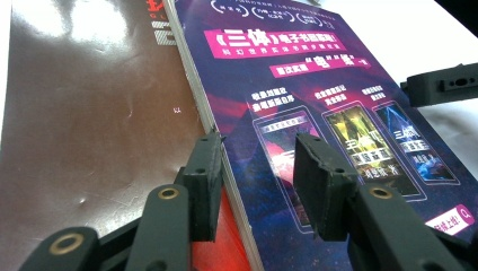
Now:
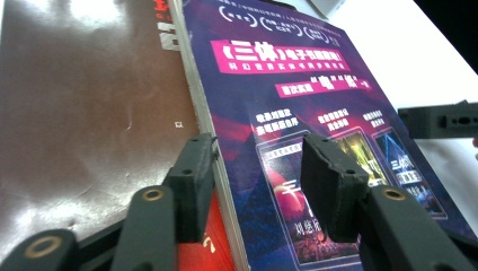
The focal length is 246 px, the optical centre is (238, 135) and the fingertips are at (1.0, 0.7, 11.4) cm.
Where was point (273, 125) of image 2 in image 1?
[269, 102]
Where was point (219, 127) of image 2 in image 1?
[214, 104]
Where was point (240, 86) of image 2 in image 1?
[234, 69]
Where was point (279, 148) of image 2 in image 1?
[276, 123]
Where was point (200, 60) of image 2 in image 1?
[193, 48]
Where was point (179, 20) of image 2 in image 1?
[174, 17]
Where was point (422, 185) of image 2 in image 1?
[430, 154]
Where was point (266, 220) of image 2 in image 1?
[266, 187]
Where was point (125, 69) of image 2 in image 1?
[124, 64]
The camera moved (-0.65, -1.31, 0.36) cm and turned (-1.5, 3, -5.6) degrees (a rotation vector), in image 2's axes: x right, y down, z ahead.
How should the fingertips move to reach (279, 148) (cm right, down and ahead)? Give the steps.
Same point in image 1: (276, 123)
Lens distortion: small
Without the rotation = (276, 123) rotated by (1.5, -3, 5.6) degrees = (264, 120)
Parallax in y = 120 - 148 = -28 px
Pixels from centre = 120 - 135 = -15 px
Depth = (focal length × move down - pixels from centre × move ahead) / parallax = (246 × (-1.31) - (-15) × 0.36) / (-28) = (-322.26 - (-5.4)) / (-28) = -316.86 / (-28) = 11.3 cm
Right of the camera = (x - centre x) × depth / focal length = (279 - 238) × 11.3 / 246 = 1.9 cm
Down from the camera = (y - centre y) × depth / focal length = (148 - 135) × 11.3 / 246 = 0.6 cm
Offset = (right, down, depth) - fingertips = (1.9, 0.6, 11.3) - (1.0, 0.7, 11.4) = (0.9, -0.1, -0.1) cm
Between the fingers? yes
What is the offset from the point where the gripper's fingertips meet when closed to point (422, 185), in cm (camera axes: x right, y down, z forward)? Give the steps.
Same point in image 1: (430, 154)
Lens distortion: small
Without the rotation = (430, 154) rotated by (1.5, -3, 5.6) degrees = (407, 164)
Parallax in y = 164 - 185 = -21 px
Pixels from centre = 164 - 135 = 29 px
Depth = (focal length × move down - pixels from centre × move ahead) / parallax = (246 × (-1.31) - 29 × 0.36) / (-21) = (-322.26 - 10.44) / (-21) = -332.7 / (-21) = 15.8 cm
Right of the camera ≈ 12.0 cm
Down from the camera ≈ 3.2 cm
Offset = (right, down, depth) - fingertips = (12.0, 3.2, 15.8) - (1.0, 0.7, 11.4) = (11.0, 2.5, 4.4) cm
Between the fingers? no
